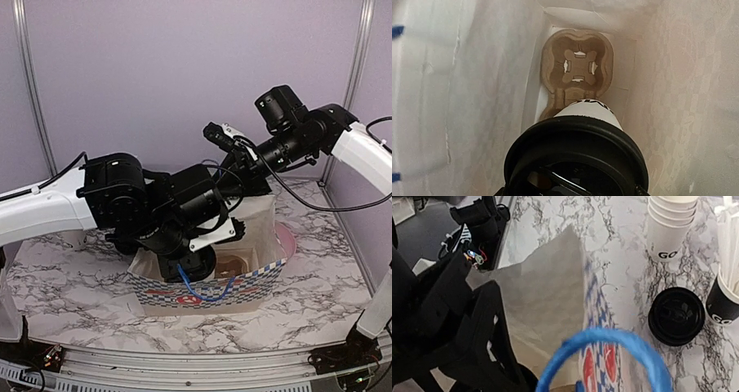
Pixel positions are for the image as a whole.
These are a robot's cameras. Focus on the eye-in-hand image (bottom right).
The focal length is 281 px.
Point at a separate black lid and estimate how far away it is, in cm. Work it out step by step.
Pixel: (677, 315)
Edges: (655, 296), (695, 336)
Size in the image = √((695 - 655)² + (336 - 296)²) = 57 px
Real size ≈ 9.0 cm
Distance from the camera = focal length × real size / size in the image = 281 × 9.0 / 57 = 44.4 cm
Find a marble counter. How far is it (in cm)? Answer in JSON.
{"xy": [587, 225], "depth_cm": 60.4}
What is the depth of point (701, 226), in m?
0.587
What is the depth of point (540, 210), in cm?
64.1
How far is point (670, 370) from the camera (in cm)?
43.0
